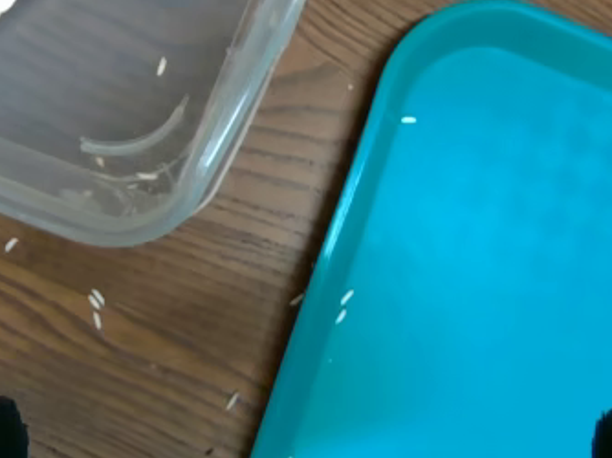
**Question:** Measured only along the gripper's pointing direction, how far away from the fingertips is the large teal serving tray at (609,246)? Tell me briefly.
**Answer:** Close to 150 millimetres.

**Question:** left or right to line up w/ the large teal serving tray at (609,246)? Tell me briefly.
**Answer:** Confirmed: right.

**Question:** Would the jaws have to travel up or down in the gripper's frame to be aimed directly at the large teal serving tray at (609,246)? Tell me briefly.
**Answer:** Go down.

